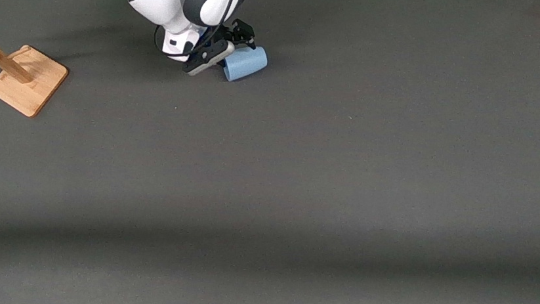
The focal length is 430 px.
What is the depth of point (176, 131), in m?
1.09
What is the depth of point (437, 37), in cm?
114.4
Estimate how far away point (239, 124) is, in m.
1.08
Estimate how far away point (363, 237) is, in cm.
97.8
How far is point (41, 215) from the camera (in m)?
1.02
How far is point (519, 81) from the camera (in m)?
1.09
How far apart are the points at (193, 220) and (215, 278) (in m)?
0.14
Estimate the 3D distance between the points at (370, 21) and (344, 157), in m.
0.39
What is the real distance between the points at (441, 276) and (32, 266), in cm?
91.9
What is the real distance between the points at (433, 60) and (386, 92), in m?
0.16
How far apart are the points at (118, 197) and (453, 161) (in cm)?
80.9
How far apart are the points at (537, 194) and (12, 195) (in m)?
1.24
